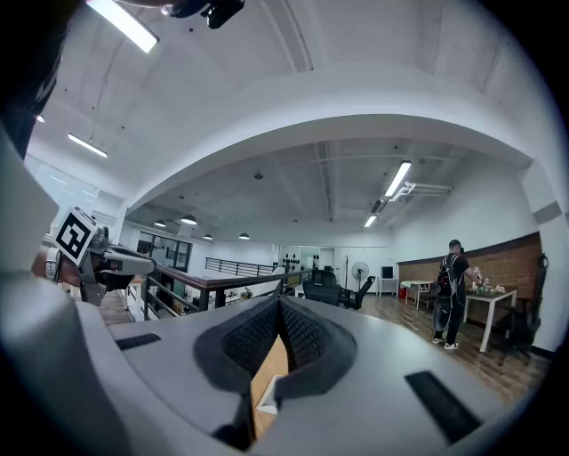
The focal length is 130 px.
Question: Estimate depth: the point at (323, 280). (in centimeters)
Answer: ~144.7 cm

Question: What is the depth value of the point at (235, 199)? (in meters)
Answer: ~4.720 m

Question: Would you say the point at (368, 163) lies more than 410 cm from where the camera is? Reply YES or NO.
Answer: NO

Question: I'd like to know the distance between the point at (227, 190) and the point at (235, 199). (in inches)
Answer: ~23.0 in

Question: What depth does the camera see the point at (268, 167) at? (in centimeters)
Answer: ~318.5 cm

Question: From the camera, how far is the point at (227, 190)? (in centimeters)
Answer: ~417.3 cm

